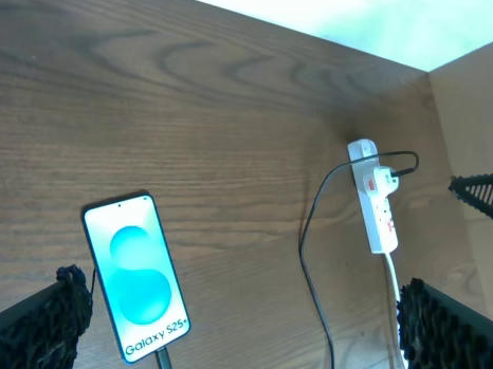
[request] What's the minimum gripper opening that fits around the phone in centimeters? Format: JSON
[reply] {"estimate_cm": 7.3}
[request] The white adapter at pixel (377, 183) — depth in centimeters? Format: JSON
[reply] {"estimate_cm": 57.2}
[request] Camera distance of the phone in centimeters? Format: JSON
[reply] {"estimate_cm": 35.2}
